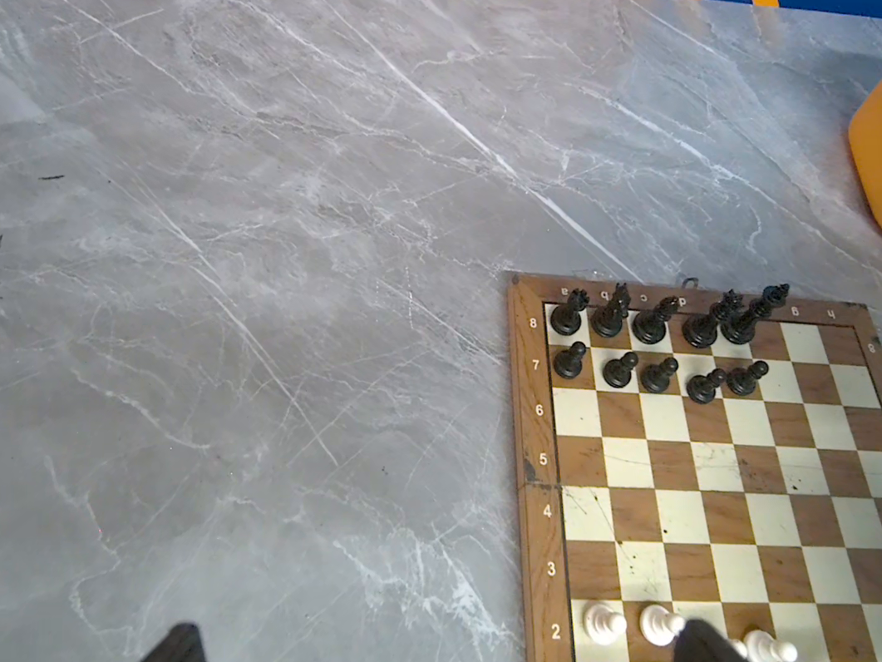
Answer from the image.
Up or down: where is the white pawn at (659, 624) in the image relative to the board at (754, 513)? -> down
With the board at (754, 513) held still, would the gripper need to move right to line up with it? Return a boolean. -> True
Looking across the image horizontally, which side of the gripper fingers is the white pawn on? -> right
